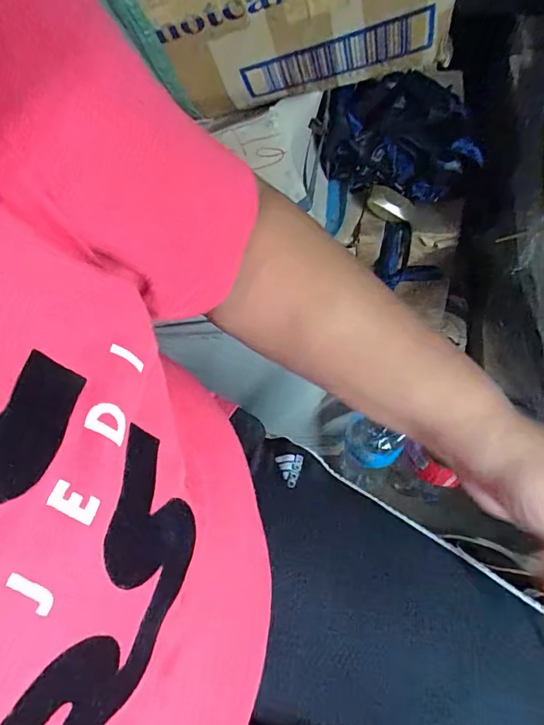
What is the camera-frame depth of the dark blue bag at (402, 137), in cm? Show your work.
Edge pixels: (321, 155), (482, 156)
True size across the line of sight ~ 17.3 cm
Apparent size = sqrt((482 - 321)**2 + (156 - 155)**2) = 161 px
Focal length ~ 460 px
Depth = focal length * true size / apparent size = 460 * 17.3 / 161 = 49.4 cm
